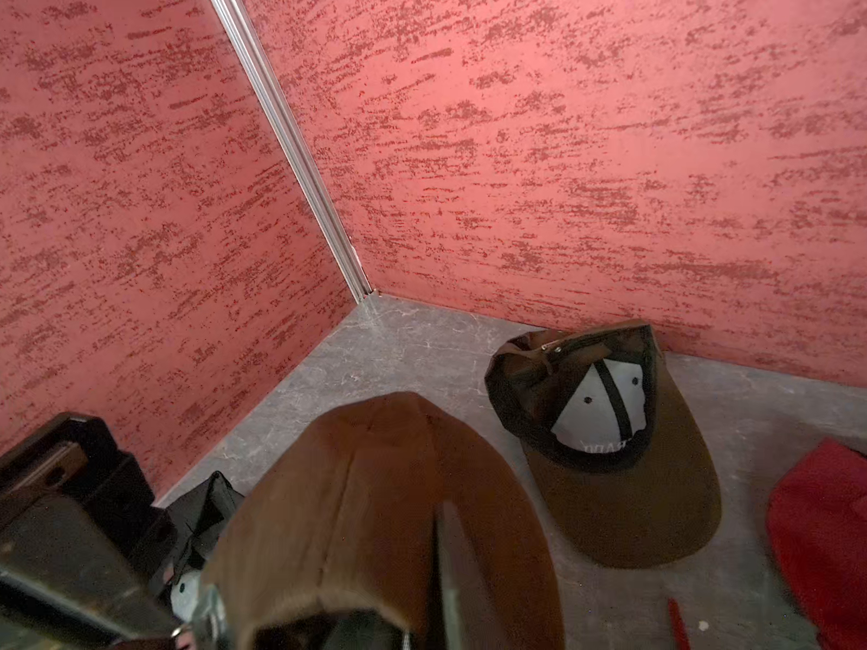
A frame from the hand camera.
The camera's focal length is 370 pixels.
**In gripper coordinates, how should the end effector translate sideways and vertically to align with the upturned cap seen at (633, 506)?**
right: 19.8 cm, down: 21.1 cm

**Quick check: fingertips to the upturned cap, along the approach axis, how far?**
about 17.1 cm

